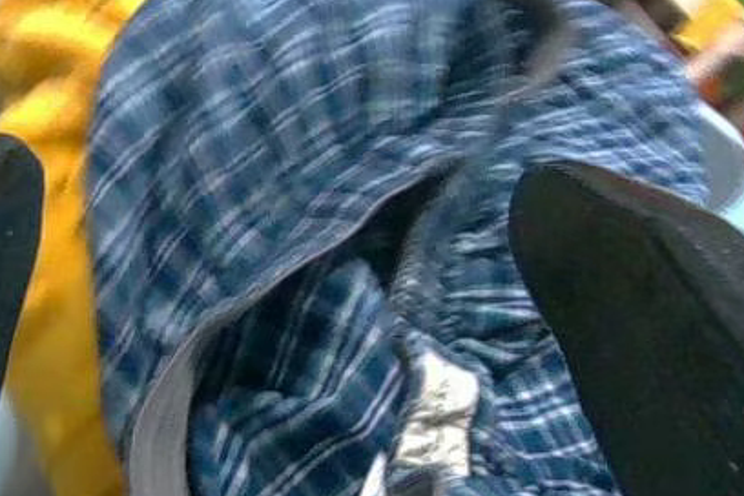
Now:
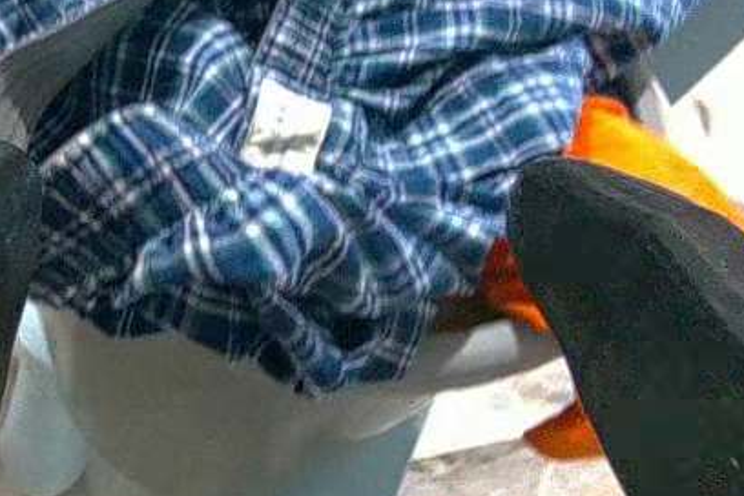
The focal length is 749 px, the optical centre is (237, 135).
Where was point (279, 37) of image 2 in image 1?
[410, 281]
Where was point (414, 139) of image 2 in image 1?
[523, 395]
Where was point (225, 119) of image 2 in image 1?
[387, 387]
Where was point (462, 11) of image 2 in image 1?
hidden
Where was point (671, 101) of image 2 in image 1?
hidden
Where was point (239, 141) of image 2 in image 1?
[404, 414]
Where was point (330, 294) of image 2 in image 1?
out of view
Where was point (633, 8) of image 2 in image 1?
hidden
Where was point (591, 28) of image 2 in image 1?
hidden
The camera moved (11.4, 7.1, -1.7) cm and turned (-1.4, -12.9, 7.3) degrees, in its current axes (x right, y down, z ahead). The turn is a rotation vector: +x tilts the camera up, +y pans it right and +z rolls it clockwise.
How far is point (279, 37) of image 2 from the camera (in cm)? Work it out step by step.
Match in image 1: (410, 281)
Lens distortion: small
Corrected for the turn = (410, 281) rotated by (1.4, 12.9, -7.3) degrees = (617, 237)
Parallax in x = 617 - 279 = 338 px
Pixels from centre = 617 - 237 = 380 px
Depth = (focal length × move right - pixels from centre × move ahead) / parallax = (749 × 11.4 - 380 × (-1.7)) / 338 = (8538.6 - (-646)) / 338 = 9184.6 / 338 = 27.2 cm
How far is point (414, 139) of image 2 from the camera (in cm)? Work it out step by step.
Match in image 1: (523, 395)
Lens distortion: small
Corrected for the turn = (523, 395) rotated by (1.4, 12.9, -7.3) degrees = (770, 352)
Parallax in x = 770 - 414 = 356 px
Pixels from centre = 770 - 237 = 533 px
Depth = (focal length × move right - pixels from centre × move ahead) / parallax = (749 × 11.4 - 533 × (-1.7)) / 356 = (8538.6 - (-906.1)) / 356 = 9444.7 / 356 = 26.5 cm
